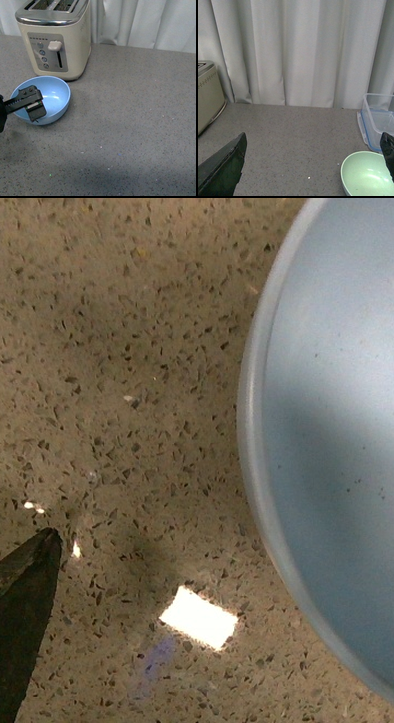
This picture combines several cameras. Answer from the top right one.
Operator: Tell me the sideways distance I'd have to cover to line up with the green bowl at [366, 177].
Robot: 0.153m to the right.
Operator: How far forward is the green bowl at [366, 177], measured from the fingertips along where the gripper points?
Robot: Roughly 0.160m.
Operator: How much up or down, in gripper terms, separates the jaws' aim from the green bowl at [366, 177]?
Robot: 0.274m down.
